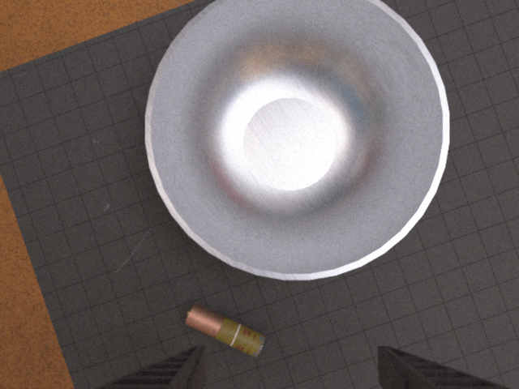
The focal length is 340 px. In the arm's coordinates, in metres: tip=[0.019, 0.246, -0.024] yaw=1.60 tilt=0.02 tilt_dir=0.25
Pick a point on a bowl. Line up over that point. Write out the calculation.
Bowl: at (297, 133)
Spot straight below the gripper: (283, 311)
Error right in the picture ≈ 0.009 m
Error up in the picture ≈ 0.117 m
Picture right, in the arm's axes = (cos(yaw), sin(yaw)) = (cos(1.60), sin(1.60)) = (-0.029, 1.000)
Picture up, in the arm's axes = (-sin(yaw), cos(yaw)) = (-1.000, -0.029)
Move = error right × picture right + error up × picture up = 0.009 × (-0.029, 1.000) + 0.117 × (-1.000, -0.029) = (-0.117, 0.006) m
Goal = tip + move = (0.019, 0.246) + (-0.117, 0.006) = (-0.098, 0.252) m
Length of the move = √((-0.117)² + 0.006²) = 0.117 m
Lined up to begin with (within 0.02 m)? 0.117 ≥ 0.02, so no
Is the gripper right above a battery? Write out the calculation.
Battery: at (225, 330)
Spot straight below the gripper: (283, 311)
Error right in the picture ≈ -0.037 m
Error up in the picture ≈ -0.007 m
Picture right, in the arm's axes = (cos(yaw), sin(yaw)) = (cos(1.60), sin(1.60)) = (-0.029, 1.000)
Picture up, in the arm's axes = (-sin(yaw), cos(yaw)) = (-1.000, -0.029)
Move = error right × picture right + error up × picture up = -0.037 × (-0.029, 1.000) + (-0.007) × (-1.000, -0.029) = (0.008, -0.037) m
Goal = tip + move = (0.019, 0.246) + (0.008, -0.037) = (0.027, 0.209) m
Length of the move = √(0.008² + (-0.037)²) = 0.038 m
Lined up (within 0.02 m)? 0.038 ≥ 0.02, so no
